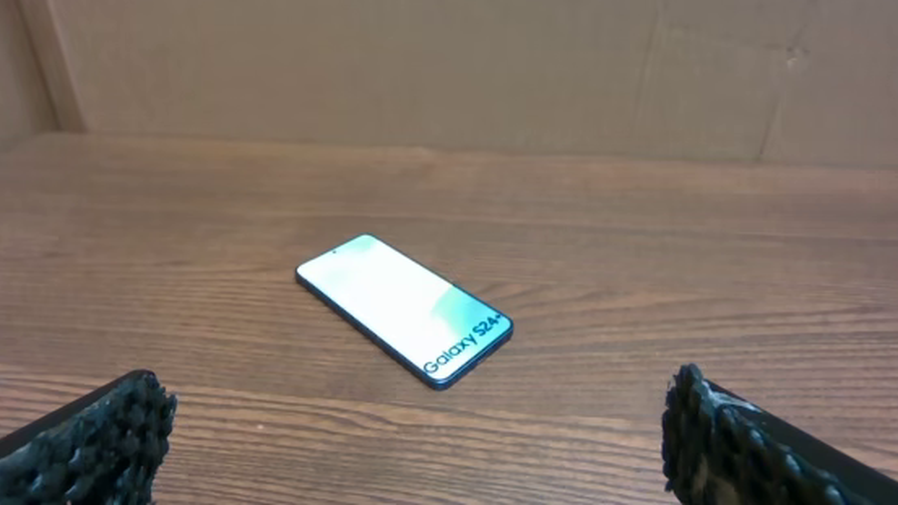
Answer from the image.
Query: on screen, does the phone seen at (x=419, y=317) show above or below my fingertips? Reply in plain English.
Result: The phone seen at (x=419, y=317) appears above the fingertips in the frame.
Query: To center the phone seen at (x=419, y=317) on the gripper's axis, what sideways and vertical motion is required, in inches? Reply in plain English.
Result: In the tool frame, pointing the fingers straight at the phone seen at (x=419, y=317) calls for a shift of 0.1 inches to the left and 5.8 inches down.
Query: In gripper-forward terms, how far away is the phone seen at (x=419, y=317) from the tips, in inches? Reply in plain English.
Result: The axial distance from the jaws to the phone seen at (x=419, y=317) is 8.6 inches.
